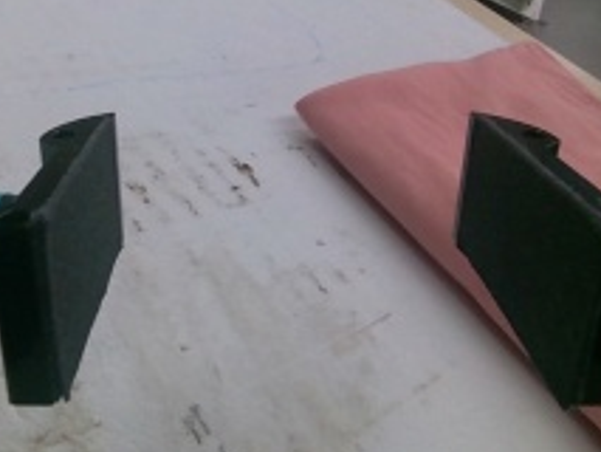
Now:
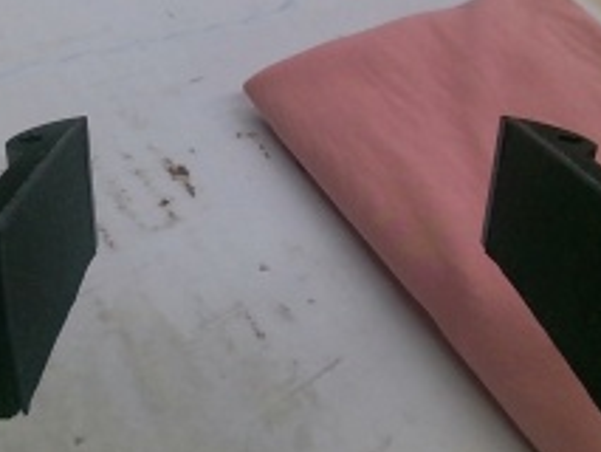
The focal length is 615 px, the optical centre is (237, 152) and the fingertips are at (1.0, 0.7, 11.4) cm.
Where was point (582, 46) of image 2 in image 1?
[571, 96]
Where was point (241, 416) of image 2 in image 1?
[313, 345]
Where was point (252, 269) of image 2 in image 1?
[311, 243]
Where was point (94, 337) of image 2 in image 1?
[189, 276]
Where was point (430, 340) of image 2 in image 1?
[463, 309]
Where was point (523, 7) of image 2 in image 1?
[521, 63]
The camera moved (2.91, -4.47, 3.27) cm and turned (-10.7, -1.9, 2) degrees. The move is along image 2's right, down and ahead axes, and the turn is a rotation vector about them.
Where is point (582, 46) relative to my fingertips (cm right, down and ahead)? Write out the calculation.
Same point in image 1: (571, 96)
Lens distortion: small
Corrected for the turn = (571, 96) rotated by (10.7, 1.9, -2) degrees = (607, -38)
Disparity in y = -38 - 46 = -84 px
Pixels from centre = -38 - 152 = -190 px
Depth = (focal length × move down - pixels from centre × move ahead) / disparity = (615 × (-4.47) - (-190) × 3.27) / (-84) = (-2749.05 - (-621.3)) / (-84) = -2127.75 / (-84) = 25.3 cm
Right of the camera ≈ 14.3 cm
Down from the camera ≈ -4.4 cm
From the fingertips = (right, down, depth) - fingertips = (14.3, -4.4, 25.3) - (1.0, 0.7, 11.4) = (13.3, -5.1, 13.9) cm
If I closed now, would that point be between the fingertips? no
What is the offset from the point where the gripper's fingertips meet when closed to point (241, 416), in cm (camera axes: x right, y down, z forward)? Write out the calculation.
Same point in image 1: (313, 345)
Lens distortion: small
Corrected for the turn = (313, 345) rotated by (10.7, 1.9, -2) degrees = (335, 222)
Disparity in y = 222 - 416 = -194 px
Pixels from centre = 222 - 152 = 70 px
Depth = (focal length × move down - pixels from centre × move ahead) / disparity = (615 × (-4.47) - 70 × 3.27) / (-194) = (-2749.05 - 228.9) / (-194) = -2977.95 / (-194) = 15.4 cm
Right of the camera = (x - centre x) × depth / focal length = (241 - 237) × 15.4 / 615 = 0.1 cm
Down from the camera = (y - centre y) × depth / focal length = (416 - 152) × 15.4 / 615 = 6.6 cm
From the fingertips = (right, down, depth) - fingertips = (0.1, 6.6, 15.4) - (1.0, 0.7, 11.4) = (-0.9, 5.9, 4.0) cm
If I closed now, would that point be between the fingertips? no
